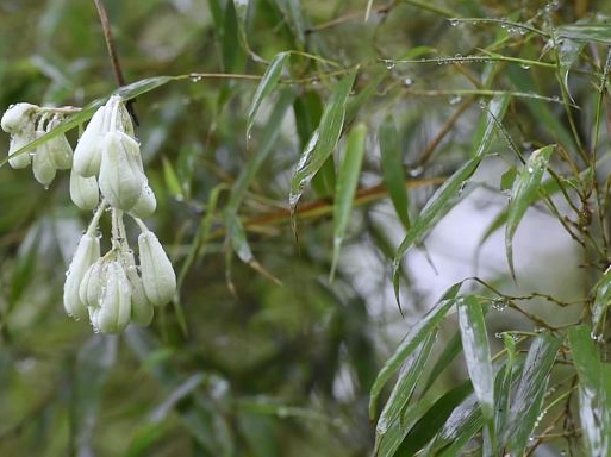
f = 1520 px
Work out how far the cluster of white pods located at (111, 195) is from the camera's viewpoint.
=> Estimated at 48.7 cm.
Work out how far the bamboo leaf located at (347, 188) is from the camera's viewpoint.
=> Estimated at 62.4 cm.
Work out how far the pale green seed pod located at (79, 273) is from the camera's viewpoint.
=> Estimated at 52.4 cm.
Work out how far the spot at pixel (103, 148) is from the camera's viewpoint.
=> Estimated at 48.8 cm.
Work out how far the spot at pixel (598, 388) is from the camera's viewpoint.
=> Estimated at 47.4 cm.
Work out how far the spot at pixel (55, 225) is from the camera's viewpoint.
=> Estimated at 83.0 cm.
